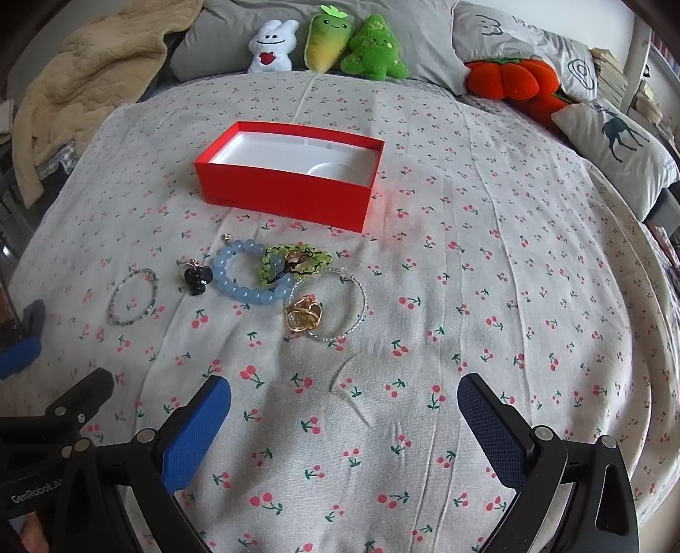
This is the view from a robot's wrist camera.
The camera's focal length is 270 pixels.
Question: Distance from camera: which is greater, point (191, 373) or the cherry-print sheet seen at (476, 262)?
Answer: the cherry-print sheet seen at (476, 262)

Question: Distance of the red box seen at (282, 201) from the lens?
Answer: 24.7 cm

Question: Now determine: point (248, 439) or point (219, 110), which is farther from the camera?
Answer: point (219, 110)

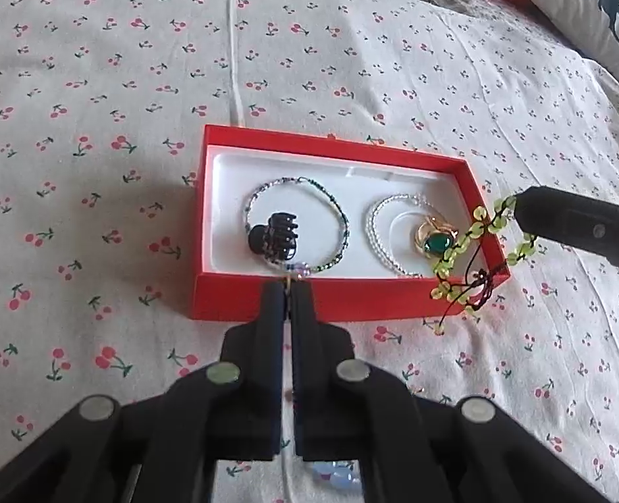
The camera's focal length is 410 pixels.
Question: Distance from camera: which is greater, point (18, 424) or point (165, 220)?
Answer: point (165, 220)

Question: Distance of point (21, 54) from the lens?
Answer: 25.4 cm

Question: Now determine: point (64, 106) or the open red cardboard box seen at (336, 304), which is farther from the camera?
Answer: point (64, 106)

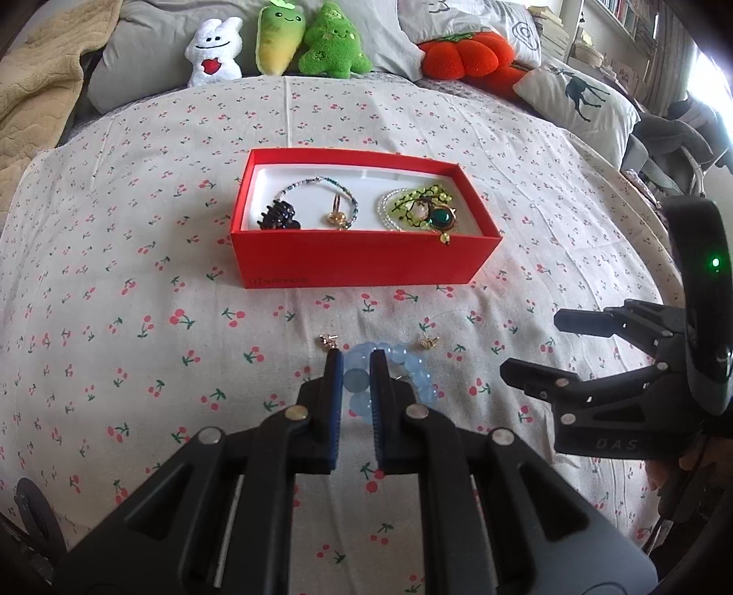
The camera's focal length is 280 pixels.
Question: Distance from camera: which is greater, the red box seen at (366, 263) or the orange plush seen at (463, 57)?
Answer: the orange plush

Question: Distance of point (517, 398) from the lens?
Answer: 15.9 cm

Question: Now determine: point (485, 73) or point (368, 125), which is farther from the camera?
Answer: point (485, 73)

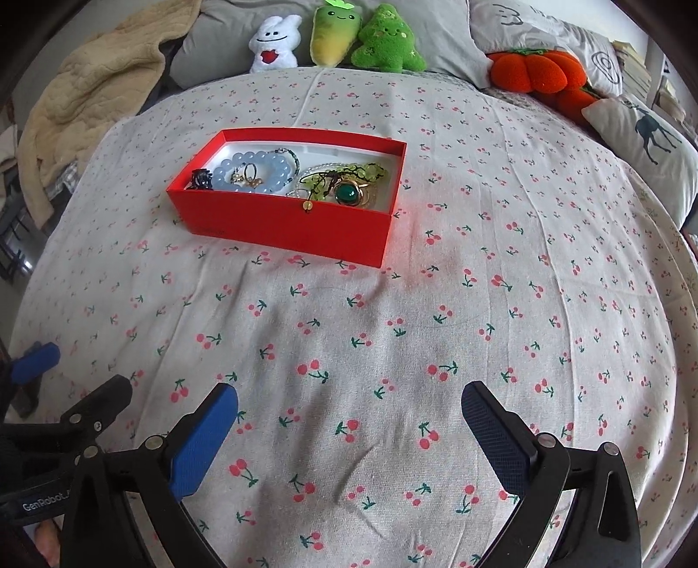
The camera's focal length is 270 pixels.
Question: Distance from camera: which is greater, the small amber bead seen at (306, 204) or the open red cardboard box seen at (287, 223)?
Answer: the open red cardboard box

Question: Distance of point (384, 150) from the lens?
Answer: 19.3 cm

